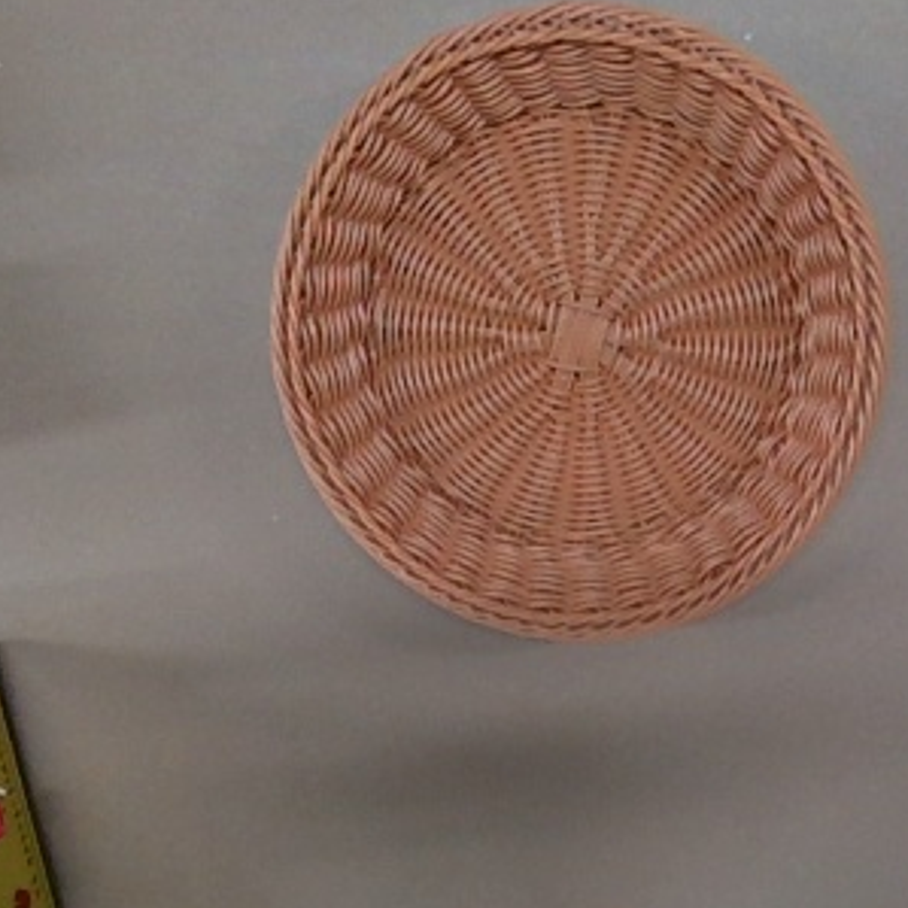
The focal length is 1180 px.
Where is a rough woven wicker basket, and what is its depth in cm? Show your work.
Location: (581, 308)
Endpoints: (578, 4), (578, 636)
Size in pixels = 636 − 4 = 632 px
Actual size ≈ 29.0 cm
Distance from the camera = focal length × actual size / size in pixels = 1180 × 29.0 / 632 = 54.1 cm
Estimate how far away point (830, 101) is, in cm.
58.0
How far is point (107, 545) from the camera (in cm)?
64.0
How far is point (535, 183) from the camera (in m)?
0.577
